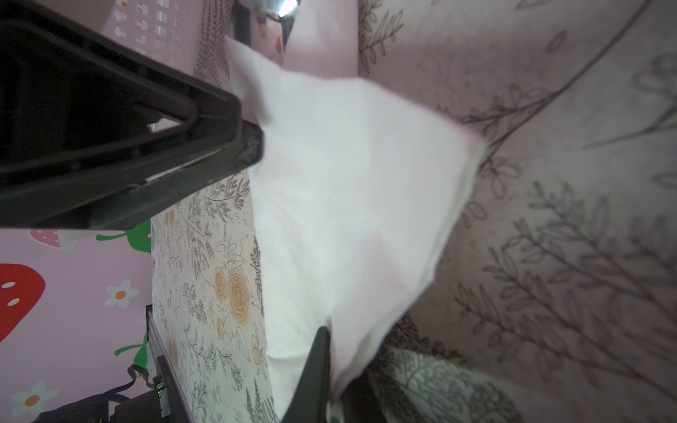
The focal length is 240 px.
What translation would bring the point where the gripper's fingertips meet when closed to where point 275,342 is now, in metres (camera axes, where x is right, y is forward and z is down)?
(-0.034, 0.046, 0.025)

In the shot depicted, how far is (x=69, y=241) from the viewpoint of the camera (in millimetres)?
503

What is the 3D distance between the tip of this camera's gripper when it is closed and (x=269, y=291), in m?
0.062

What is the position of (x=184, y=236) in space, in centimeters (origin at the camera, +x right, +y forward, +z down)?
(-19.3, 30.5, 3.6)

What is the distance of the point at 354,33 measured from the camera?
89 millimetres

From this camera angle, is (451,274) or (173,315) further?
(173,315)

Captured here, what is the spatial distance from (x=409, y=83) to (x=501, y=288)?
0.061 meters

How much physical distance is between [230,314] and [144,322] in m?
0.587

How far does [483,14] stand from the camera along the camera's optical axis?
0.062m

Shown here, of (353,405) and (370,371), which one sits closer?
(353,405)

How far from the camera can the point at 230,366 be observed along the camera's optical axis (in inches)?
7.79

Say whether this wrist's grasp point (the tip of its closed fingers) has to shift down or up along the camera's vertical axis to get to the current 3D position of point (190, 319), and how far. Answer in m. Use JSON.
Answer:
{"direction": "down", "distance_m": 0.081}

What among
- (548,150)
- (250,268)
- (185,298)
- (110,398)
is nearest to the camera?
(548,150)

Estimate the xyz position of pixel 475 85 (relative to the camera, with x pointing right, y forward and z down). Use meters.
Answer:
(0.037, 0.063, -0.030)

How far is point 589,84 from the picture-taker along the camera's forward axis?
48 millimetres

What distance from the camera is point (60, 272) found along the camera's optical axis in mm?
495

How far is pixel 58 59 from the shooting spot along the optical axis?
0.255ft

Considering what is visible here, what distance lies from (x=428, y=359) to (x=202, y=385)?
0.939 feet

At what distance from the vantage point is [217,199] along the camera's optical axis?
21.5 centimetres

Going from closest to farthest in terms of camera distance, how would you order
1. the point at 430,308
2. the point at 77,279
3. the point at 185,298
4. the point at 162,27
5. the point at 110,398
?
the point at 430,308, the point at 162,27, the point at 185,298, the point at 110,398, the point at 77,279

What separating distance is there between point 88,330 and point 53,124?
2.284 feet

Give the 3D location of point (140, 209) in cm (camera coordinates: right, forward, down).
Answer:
(-7.9, 9.7, 0.1)

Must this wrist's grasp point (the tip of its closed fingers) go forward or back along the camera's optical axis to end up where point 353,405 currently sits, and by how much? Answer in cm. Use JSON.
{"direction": "back", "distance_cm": 3.5}

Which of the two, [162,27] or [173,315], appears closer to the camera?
[162,27]

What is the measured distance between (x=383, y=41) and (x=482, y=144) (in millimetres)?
49

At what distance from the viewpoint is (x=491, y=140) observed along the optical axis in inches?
2.40
